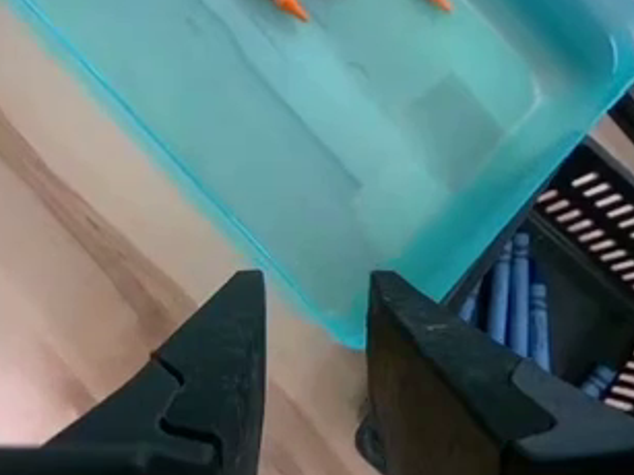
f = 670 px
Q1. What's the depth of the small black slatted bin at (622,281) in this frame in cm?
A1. ~32.5 cm

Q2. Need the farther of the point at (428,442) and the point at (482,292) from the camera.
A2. The point at (482,292)

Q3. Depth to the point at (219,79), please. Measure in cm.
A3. ~29.5 cm

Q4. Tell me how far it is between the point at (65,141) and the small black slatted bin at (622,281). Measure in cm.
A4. ~26.0 cm

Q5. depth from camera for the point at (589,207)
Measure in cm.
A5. ~30.3 cm

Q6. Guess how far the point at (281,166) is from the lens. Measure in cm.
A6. ~29.8 cm

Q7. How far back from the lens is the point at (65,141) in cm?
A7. ~27.4 cm

